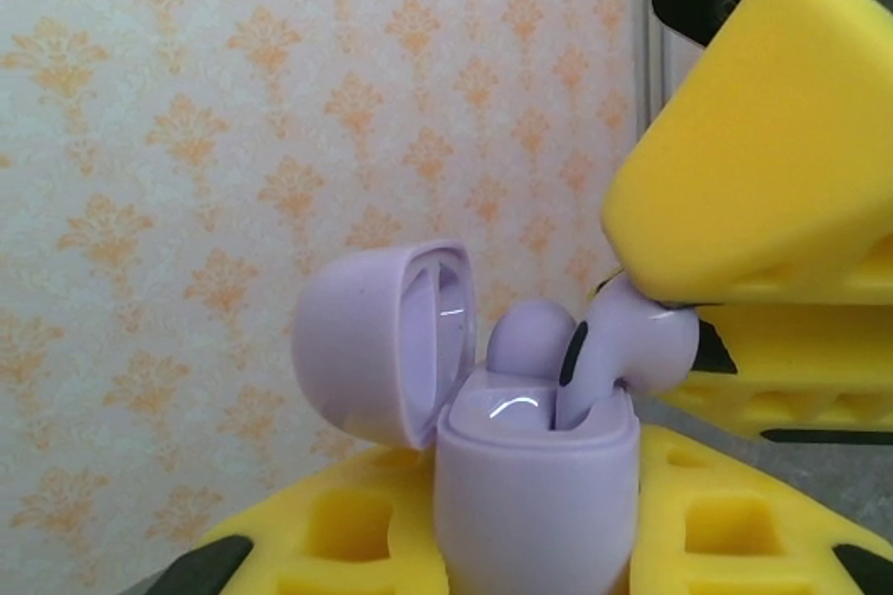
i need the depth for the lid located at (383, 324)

5.9 cm.

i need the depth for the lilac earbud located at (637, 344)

7.2 cm.

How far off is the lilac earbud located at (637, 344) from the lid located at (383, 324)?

2.8 cm.

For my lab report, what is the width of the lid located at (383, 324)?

1.9 cm.

